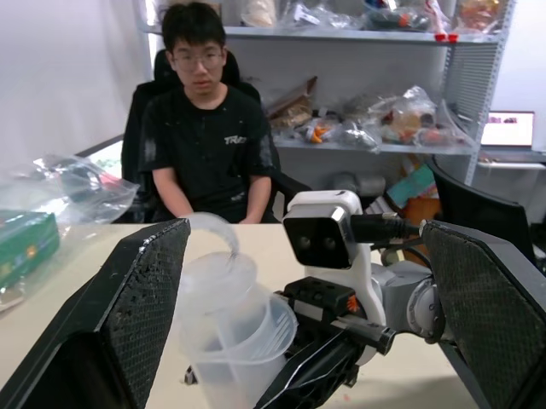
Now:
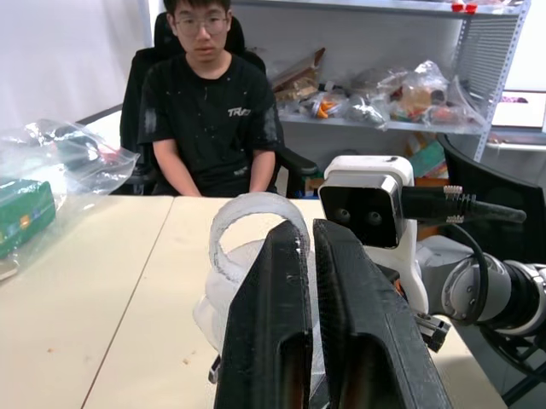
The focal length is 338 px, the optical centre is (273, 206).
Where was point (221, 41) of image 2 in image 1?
[217, 75]
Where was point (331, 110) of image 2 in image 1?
[325, 135]
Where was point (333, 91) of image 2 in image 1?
[327, 117]
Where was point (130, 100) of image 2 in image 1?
[131, 131]
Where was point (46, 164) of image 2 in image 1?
[52, 196]
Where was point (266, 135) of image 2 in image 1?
[262, 161]
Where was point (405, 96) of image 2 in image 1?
[395, 120]
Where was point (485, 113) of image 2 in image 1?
[473, 134]
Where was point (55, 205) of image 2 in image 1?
[60, 235]
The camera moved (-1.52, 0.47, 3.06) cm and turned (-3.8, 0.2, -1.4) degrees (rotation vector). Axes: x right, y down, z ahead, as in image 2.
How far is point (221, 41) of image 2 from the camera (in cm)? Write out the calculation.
Same point in image 1: (217, 75)
Lens distortion: small
Corrected for the turn = (217, 75) rotated by (3.8, -0.2, 1.4) degrees = (218, 47)
Shift in y = 47 − 41 = 6 px, too small to triangulate
Depth by eye ≈ 96.8 cm
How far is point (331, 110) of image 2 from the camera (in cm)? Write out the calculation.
Same point in image 1: (325, 135)
Lens distortion: small
Corrected for the turn = (325, 135) rotated by (3.8, -0.2, 1.4) degrees = (327, 113)
Shift in x = 327 − 331 = -4 px, too small to triangulate
Depth by eye ≈ 141.6 cm
